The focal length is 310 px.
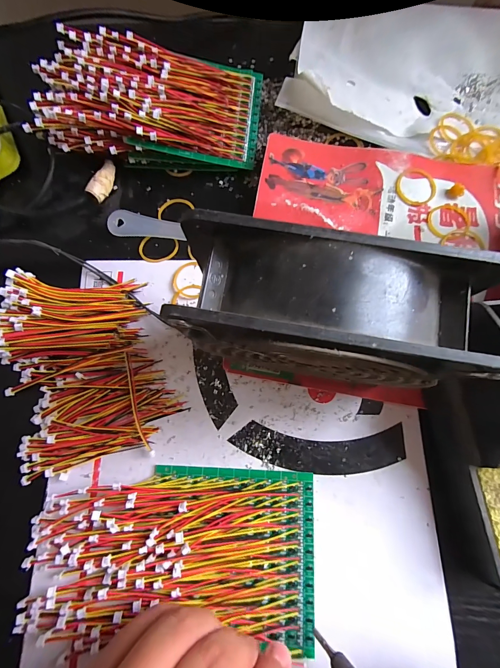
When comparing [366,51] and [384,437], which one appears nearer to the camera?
[384,437]

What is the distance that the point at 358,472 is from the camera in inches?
7.89

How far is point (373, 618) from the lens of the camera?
18.0cm

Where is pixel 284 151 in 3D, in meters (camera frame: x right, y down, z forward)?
(0.028, -0.146, 0.248)

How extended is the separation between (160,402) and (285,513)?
0.347ft

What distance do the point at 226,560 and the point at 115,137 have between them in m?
0.309

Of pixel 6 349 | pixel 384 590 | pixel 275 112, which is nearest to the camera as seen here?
pixel 384 590

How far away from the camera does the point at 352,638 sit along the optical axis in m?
0.177

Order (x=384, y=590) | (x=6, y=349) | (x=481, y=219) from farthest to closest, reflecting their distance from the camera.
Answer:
1. (x=481, y=219)
2. (x=6, y=349)
3. (x=384, y=590)

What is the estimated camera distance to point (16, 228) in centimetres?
25.3

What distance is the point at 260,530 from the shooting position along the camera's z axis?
18.9 centimetres

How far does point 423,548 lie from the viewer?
0.187m

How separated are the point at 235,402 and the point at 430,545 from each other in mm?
144

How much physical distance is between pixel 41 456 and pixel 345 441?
0.195 m

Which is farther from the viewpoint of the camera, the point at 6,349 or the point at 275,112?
the point at 275,112

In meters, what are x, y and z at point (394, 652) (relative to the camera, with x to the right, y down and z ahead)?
(0.081, 0.177, 0.175)

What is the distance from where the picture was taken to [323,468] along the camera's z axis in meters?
0.202

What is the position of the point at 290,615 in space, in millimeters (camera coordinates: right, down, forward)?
(23, 160, 178)

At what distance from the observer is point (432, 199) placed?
0.242 metres

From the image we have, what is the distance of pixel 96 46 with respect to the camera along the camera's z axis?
0.233 meters

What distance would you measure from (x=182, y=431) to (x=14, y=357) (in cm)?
12.8

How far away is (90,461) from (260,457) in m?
0.110

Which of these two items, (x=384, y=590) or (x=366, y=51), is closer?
(x=384, y=590)
